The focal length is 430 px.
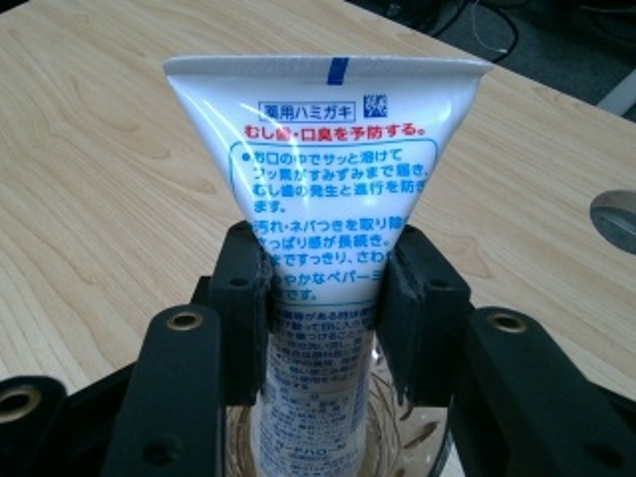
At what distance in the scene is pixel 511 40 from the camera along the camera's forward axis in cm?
149.6

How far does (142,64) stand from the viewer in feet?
1.180

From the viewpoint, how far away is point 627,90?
131.7 cm

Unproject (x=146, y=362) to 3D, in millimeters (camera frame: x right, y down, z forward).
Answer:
(-24, 18, 59)

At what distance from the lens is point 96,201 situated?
0.904 ft

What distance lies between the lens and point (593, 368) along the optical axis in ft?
0.717

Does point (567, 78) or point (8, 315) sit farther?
point (567, 78)

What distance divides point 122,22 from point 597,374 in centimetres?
45.7

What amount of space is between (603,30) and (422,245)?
1.830 metres

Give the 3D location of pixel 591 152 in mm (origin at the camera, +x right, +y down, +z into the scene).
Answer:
(181, -58, 300)

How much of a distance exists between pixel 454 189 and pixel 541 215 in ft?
0.172

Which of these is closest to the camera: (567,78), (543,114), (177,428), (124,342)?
(177,428)

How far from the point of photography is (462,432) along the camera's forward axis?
0.074 metres

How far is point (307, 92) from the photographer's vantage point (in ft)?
0.274

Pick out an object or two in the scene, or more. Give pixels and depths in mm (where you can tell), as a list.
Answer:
- white toothpaste tube (332, 179): 87 mm
- clear glass (406, 438)

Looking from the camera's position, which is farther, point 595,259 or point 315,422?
point 595,259

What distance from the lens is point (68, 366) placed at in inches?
8.43

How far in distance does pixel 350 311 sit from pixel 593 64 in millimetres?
1677
